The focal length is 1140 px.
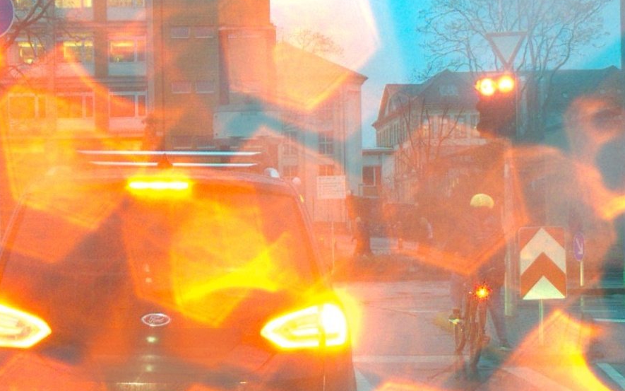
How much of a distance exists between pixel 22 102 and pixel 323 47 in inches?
189

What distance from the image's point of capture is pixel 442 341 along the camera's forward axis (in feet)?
41.5

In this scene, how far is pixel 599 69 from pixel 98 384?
478 inches

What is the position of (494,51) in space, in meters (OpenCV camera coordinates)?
(2.47, -1.85, 15.69)

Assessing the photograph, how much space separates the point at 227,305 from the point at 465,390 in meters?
8.21

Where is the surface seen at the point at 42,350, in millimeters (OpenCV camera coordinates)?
(-1092, 596, 4554)

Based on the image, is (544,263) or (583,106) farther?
(583,106)

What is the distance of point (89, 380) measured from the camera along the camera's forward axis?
14.9 feet

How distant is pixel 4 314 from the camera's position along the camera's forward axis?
474cm

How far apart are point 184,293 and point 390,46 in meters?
11.5

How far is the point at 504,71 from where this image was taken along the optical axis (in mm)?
12650

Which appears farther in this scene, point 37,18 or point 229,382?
point 37,18

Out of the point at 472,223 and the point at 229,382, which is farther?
the point at 472,223

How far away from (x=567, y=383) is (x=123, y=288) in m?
6.79

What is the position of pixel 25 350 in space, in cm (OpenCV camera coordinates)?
(-116, 60, 456)

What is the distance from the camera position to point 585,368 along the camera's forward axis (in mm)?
12443

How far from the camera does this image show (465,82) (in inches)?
502

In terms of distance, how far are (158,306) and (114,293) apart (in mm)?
186

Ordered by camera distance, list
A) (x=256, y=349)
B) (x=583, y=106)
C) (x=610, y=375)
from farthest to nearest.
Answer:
1. (x=583, y=106)
2. (x=610, y=375)
3. (x=256, y=349)

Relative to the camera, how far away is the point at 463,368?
41.4 ft

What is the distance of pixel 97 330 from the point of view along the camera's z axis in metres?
4.61

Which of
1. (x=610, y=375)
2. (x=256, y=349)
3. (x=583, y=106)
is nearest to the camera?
(x=256, y=349)

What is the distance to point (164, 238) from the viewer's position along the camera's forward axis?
466 centimetres
